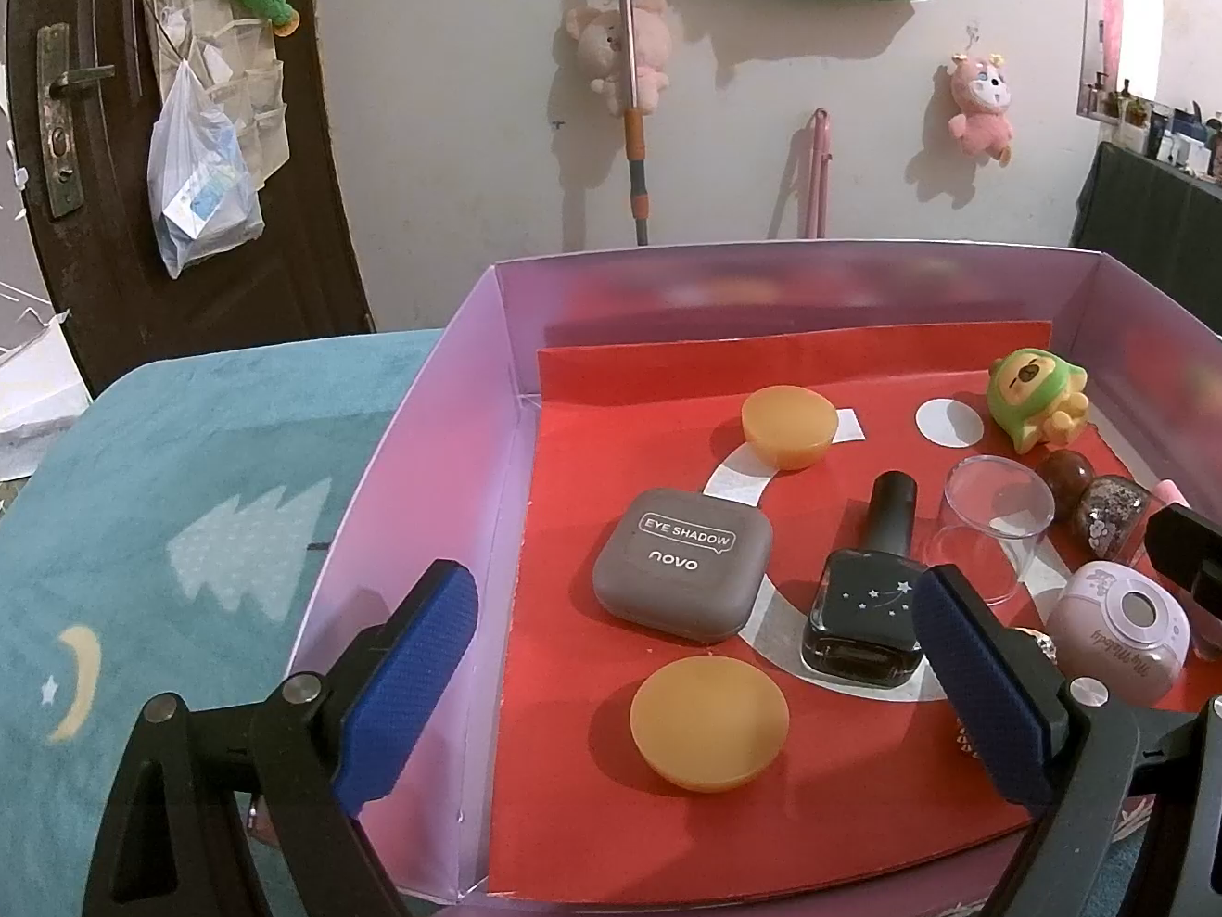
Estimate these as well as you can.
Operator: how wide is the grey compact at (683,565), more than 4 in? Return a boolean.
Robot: false
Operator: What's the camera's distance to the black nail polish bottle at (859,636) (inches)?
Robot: about 5.4 in
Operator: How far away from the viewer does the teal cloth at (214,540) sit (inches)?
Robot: about 7.2 in
